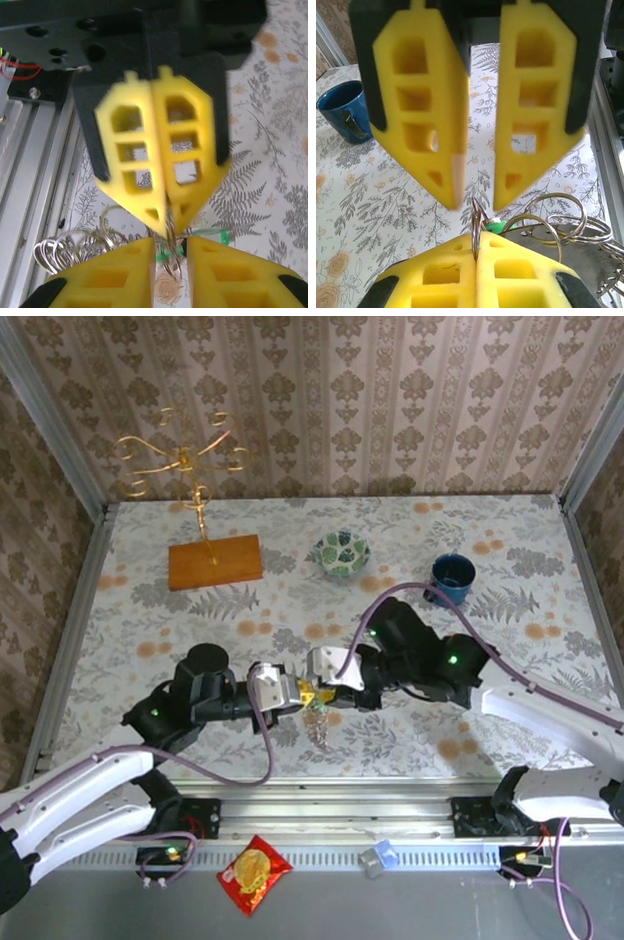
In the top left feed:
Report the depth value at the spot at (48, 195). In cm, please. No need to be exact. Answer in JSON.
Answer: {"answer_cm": 29}
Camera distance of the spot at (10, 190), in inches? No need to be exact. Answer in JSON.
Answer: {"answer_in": 11}
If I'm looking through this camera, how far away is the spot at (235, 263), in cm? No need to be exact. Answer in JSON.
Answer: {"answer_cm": 7}
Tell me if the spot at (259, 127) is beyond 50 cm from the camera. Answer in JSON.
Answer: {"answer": false}
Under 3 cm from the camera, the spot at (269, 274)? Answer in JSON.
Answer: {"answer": false}
